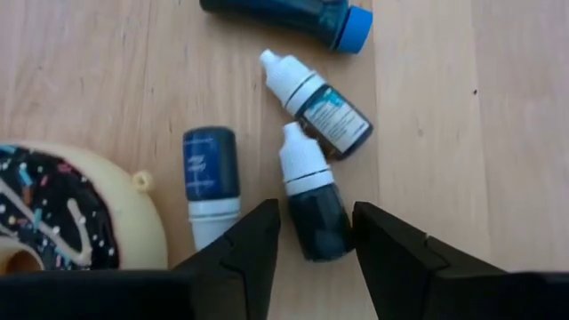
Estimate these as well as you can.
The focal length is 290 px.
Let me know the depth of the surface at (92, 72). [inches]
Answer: 4.0 in or so.
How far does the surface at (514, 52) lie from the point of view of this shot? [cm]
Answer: 12.1 cm, roughly.
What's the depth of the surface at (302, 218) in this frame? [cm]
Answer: Depth: 9.1 cm.
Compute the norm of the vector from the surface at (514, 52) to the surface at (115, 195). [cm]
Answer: Just about 16.0 cm.
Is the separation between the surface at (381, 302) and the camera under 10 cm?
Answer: yep
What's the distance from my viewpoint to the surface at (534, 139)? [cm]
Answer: The camera is 11.7 cm from the surface at (534, 139).
